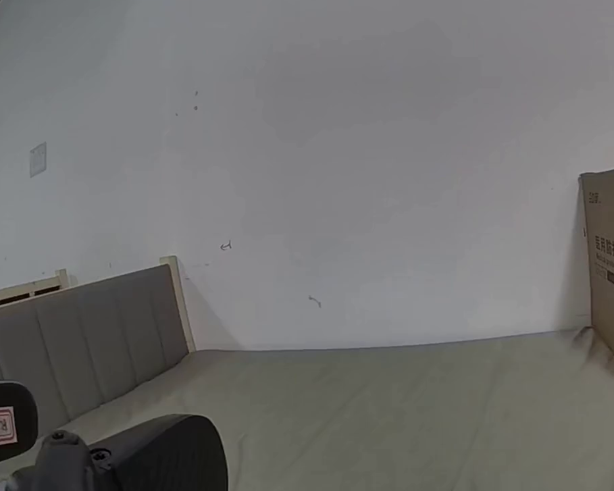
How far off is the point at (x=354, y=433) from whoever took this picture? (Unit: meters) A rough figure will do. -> The point at (x=354, y=433) sits about 0.76 m away.
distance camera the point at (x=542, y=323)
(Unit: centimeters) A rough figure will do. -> About 106 cm from the camera.
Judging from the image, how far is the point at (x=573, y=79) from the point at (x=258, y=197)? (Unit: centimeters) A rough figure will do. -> Straight line: 116 cm.
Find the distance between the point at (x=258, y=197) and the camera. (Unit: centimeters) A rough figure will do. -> The point at (x=258, y=197) sits about 142 cm away.
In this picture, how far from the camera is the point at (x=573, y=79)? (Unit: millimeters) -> That's 930 mm.
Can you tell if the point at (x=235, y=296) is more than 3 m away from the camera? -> No.
